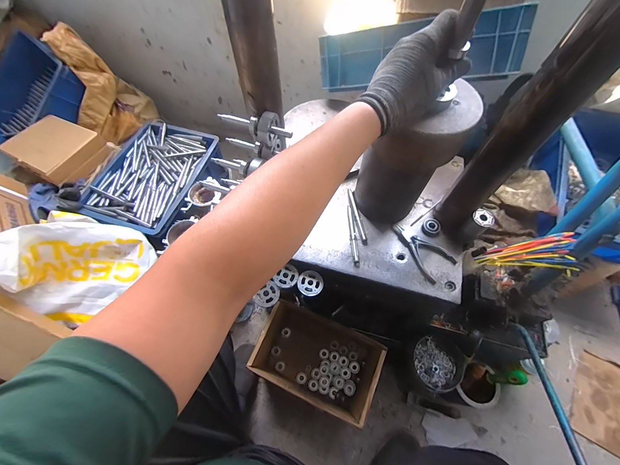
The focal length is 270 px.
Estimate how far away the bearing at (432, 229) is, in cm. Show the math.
Opposite edges: (421, 227), (440, 227)
Real size across the view ≈ 4.1 cm
Apparent size = 440 − 421 = 19 px
Depth = focal length × real size ÷ apparent size = 270 × 4.1 ÷ 19 = 58.3 cm
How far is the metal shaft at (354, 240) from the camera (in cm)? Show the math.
Opposite edges: (349, 206), (356, 267)
Real size across the view ≈ 12.5 cm
Apparent size = √((356 − 349)² + (267 − 206)²) = 61 px
Depth = focal length × real size ÷ apparent size = 270 × 12.5 ÷ 61 = 55.3 cm
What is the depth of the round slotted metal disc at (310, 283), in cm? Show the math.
Opposite edges: (296, 283), (323, 283)
Real size across the view ≈ 5.5 cm
Apparent size = 323 − 296 = 27 px
Depth = focal length × real size ÷ apparent size = 270 × 5.5 ÷ 27 = 55.0 cm
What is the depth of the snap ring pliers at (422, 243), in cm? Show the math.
Opposite edges: (392, 226), (456, 264)
Real size across the view ≈ 15.0 cm
Apparent size = √((456 − 392)² + (264 − 226)²) = 74 px
Depth = focal length × real size ÷ apparent size = 270 × 15.0 ÷ 74 = 54.7 cm
